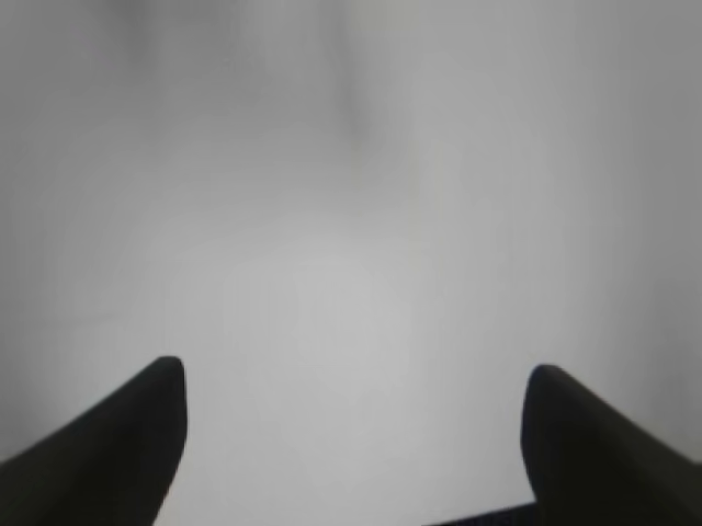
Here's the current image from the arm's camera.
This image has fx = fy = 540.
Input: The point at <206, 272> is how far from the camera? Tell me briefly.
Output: About 25.2 centimetres.
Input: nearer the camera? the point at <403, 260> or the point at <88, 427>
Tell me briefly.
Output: Closer: the point at <88, 427>
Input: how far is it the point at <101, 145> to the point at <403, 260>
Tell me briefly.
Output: Just about 14.6 centimetres.
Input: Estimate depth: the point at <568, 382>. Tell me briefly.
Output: Looks like 10.7 centimetres.
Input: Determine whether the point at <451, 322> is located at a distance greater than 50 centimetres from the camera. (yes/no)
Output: No
